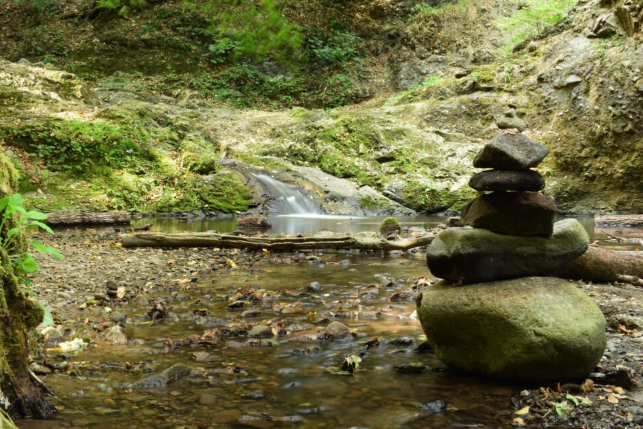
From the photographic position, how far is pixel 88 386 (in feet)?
12.0

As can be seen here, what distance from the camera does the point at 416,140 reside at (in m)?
22.6

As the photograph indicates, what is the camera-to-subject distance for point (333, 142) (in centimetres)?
2286

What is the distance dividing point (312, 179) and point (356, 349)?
16.7 m

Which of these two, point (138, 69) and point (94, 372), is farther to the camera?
point (138, 69)

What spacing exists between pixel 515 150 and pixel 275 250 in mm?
6804

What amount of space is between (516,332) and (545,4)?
2587 cm

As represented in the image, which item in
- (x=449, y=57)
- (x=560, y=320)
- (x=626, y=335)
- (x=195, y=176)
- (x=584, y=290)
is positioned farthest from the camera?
(x=449, y=57)

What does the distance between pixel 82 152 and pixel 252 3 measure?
20.5 m

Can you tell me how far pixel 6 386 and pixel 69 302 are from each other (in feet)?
11.9

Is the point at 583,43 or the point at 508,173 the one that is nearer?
the point at 508,173

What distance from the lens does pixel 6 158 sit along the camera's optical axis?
3510 millimetres

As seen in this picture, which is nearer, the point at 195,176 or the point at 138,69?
the point at 195,176

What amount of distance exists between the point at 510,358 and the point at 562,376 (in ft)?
1.34

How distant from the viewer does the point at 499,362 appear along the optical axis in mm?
3795

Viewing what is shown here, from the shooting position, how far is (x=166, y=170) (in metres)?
19.3

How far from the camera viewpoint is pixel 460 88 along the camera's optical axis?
2444cm

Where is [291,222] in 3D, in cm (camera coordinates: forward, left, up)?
(1714, 105, -27)

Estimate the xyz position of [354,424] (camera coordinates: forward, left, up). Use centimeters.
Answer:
(324, -22, -139)

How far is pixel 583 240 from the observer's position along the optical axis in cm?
444

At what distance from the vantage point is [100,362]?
412cm

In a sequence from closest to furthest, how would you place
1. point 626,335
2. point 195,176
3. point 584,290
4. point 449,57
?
1. point 626,335
2. point 584,290
3. point 195,176
4. point 449,57

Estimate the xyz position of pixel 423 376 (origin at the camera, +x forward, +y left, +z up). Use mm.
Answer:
(4032, -839, -1336)
